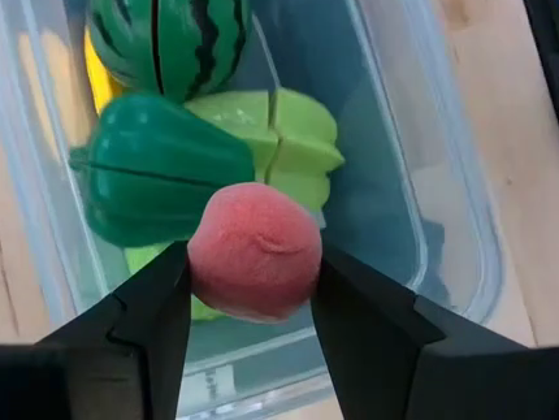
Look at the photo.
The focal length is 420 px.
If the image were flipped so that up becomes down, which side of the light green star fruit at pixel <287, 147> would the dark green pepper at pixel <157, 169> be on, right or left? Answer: Left
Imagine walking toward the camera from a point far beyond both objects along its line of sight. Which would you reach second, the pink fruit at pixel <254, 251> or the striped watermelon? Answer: The pink fruit
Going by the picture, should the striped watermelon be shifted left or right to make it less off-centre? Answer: Right
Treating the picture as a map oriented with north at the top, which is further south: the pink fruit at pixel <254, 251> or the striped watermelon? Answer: The pink fruit
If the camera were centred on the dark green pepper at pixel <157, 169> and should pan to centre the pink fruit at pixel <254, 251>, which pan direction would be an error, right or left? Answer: Left
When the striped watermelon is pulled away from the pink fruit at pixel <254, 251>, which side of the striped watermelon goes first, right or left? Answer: Left
